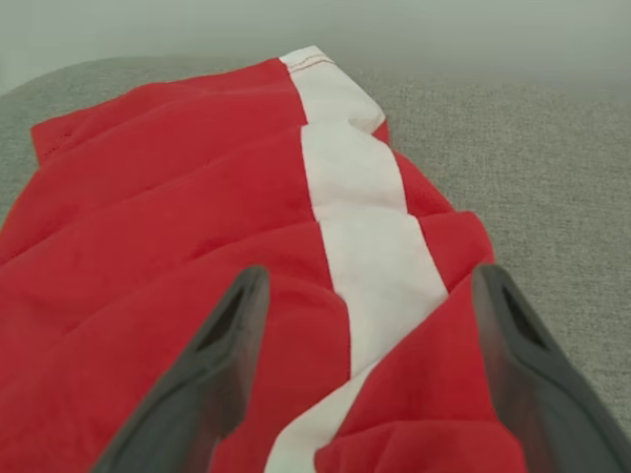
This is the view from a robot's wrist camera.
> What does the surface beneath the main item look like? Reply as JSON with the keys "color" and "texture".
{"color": "gray", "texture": "finely speckled"}
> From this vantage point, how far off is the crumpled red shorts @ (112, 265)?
16.1 centimeters
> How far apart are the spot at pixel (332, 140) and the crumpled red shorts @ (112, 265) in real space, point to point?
8.6 centimeters
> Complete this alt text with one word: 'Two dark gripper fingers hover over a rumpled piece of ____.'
fabric
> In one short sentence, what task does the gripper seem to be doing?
It seems to be reaching down to grasp or straighten out a piece of red and white cloth.
